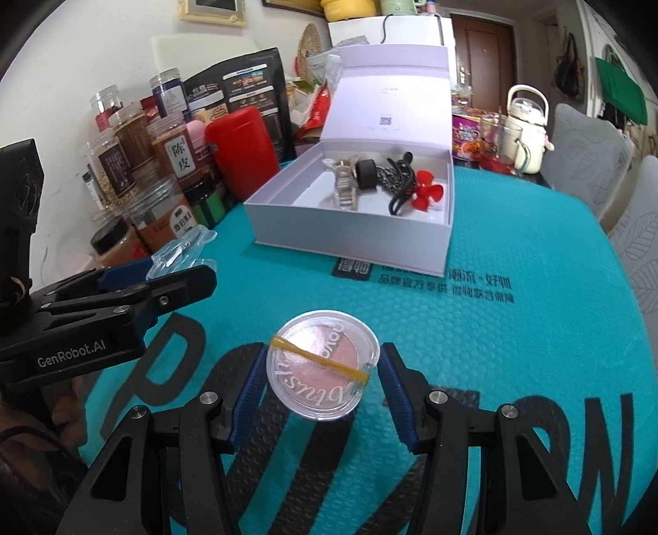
Measured in 3D, the distance from the surface at (476, 124) to the surface at (461, 163) is 9.4 centimeters.
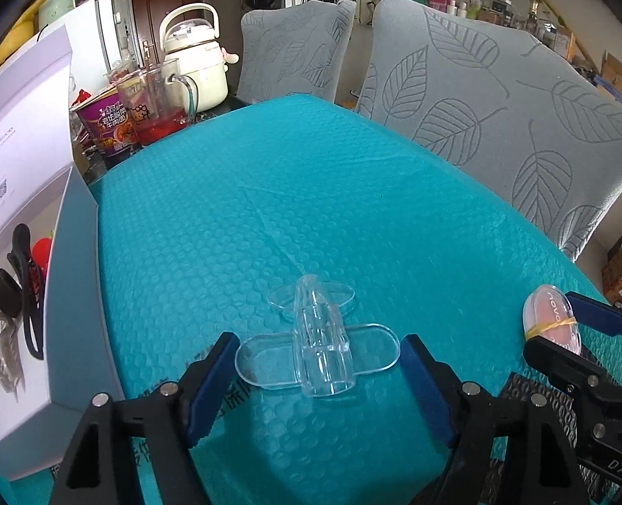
Measured in 3D, the distance from the surface at (506, 340) to the surface at (163, 183) is 28.8 centimeters.
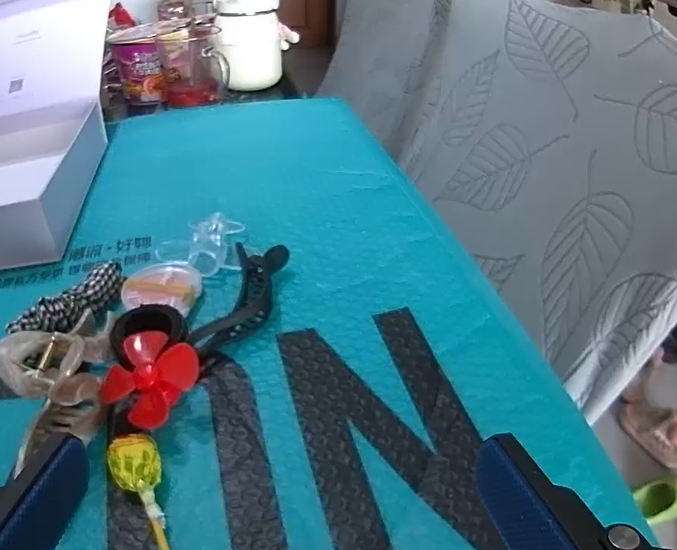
Measured in 3D, the distance from the surface at (187, 76) to the surface at (646, 230) is 52.2 centimeters.
